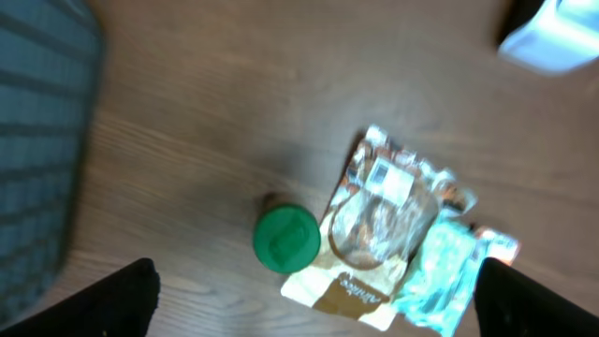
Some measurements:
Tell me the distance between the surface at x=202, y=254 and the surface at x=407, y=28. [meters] 0.373 meters
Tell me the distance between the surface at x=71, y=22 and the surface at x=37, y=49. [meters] 0.053 meters
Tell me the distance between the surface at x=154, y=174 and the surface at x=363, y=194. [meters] 0.250 meters
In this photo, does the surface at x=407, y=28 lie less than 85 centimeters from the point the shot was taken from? yes
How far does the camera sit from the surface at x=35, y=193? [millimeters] 271 millimeters
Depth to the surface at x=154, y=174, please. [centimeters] 36.4 centimeters
